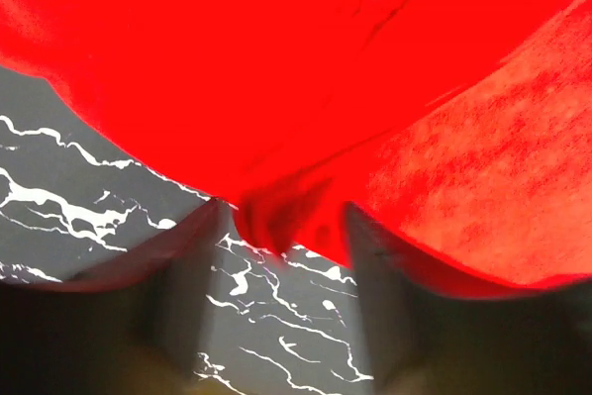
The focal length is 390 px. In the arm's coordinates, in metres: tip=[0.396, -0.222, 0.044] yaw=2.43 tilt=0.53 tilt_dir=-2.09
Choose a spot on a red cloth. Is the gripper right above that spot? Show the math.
Red cloth: pixel (298, 67)
Spot straight below the gripper: (286, 196)
Offset right in the image: about 0.005 m
Offset up in the image: about 0.053 m
Image right, in the arm's axes = (cos(yaw), sin(yaw)) = (cos(2.43), sin(2.43)) = (-0.757, 0.653)
Image up, in the arm's axes = (-sin(yaw), cos(yaw)) = (-0.653, -0.757)
Move = offset right * image right + offset up * image up = 0.005 * (-0.757, 0.653) + 0.053 * (-0.653, -0.757) = (-0.038, -0.037) m
New position = tip + move = (0.396, -0.222) + (-0.038, -0.037) = (0.358, -0.259) m
Length of the move = sqrt((-0.038)^2 + (-0.037)^2) = 0.053 m
Lined up (within 0.02 m)? 0.053 >= 0.02, so no
